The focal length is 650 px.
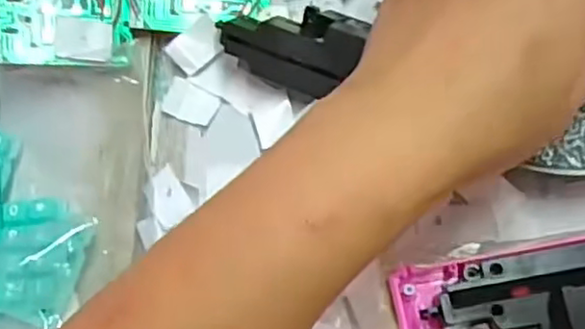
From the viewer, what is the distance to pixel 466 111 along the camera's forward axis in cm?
22.5

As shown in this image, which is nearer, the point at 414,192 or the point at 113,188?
the point at 414,192

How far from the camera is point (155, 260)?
0.695 feet

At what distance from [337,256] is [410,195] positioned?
1.25 inches

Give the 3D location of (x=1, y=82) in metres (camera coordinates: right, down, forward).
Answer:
(-0.151, -0.043, 0.333)

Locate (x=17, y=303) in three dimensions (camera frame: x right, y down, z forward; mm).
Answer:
(-136, 68, 306)

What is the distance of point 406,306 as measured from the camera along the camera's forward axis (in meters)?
0.28

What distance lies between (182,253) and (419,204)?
0.08 m

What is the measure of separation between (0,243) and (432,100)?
22.0cm

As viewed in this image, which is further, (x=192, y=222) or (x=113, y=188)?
(x=113, y=188)

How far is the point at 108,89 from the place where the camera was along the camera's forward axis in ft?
1.14

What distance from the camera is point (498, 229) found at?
1.044 ft

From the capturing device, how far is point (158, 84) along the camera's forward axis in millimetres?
359

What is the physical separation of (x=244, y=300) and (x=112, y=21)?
209mm

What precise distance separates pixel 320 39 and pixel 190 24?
0.252ft

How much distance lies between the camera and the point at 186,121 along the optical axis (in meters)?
0.35

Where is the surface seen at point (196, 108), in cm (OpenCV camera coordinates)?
(-5.2, -3.0, 35.3)

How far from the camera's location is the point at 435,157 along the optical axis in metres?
0.22

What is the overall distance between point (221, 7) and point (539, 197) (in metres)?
0.19

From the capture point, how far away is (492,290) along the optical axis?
0.27 meters
